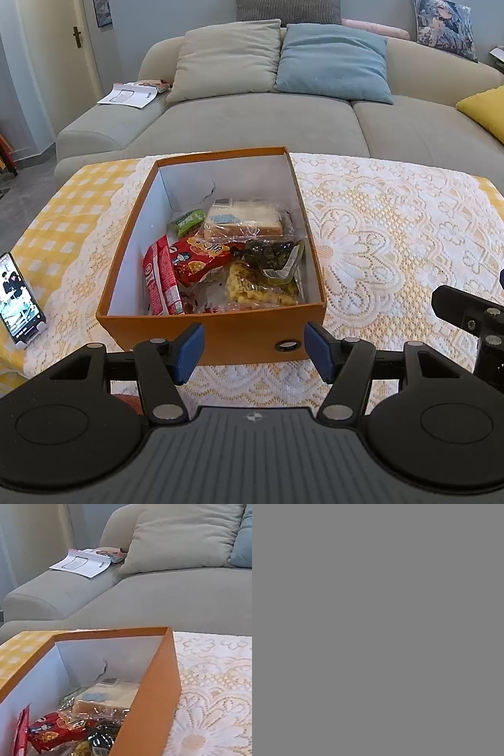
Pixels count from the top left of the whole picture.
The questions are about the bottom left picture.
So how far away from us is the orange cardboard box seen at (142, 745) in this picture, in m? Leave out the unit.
0.336

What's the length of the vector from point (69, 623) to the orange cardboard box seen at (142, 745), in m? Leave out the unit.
0.664

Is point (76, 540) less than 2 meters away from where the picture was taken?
No.

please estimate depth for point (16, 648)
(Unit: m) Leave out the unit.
0.848

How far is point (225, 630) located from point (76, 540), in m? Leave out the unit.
2.704

